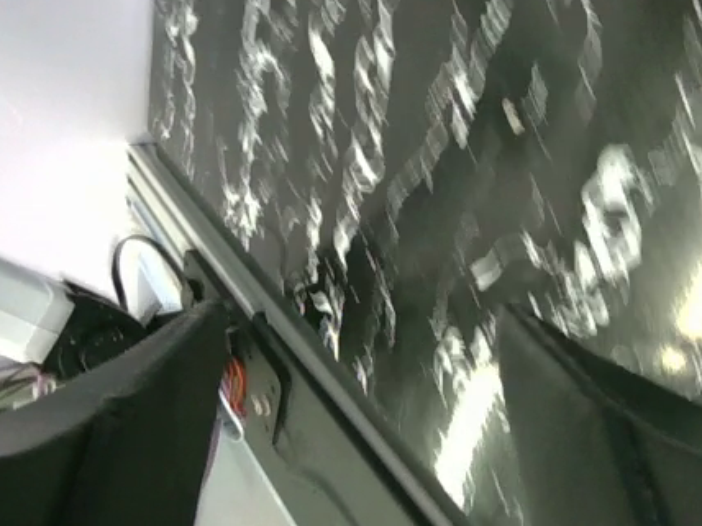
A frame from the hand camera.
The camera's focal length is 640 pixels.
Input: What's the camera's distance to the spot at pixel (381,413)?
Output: Approx. 39.6 centimetres
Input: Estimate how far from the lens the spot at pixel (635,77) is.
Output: Approx. 22.4 centimetres
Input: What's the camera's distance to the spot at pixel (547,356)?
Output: Approx. 10.6 centimetres
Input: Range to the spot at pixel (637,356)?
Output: Approx. 24.1 centimetres
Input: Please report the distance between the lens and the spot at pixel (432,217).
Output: Approx. 32.7 centimetres
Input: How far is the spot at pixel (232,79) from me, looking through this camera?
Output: Approx. 49.9 centimetres
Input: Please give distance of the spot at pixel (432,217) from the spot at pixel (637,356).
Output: Approx. 12.4 centimetres
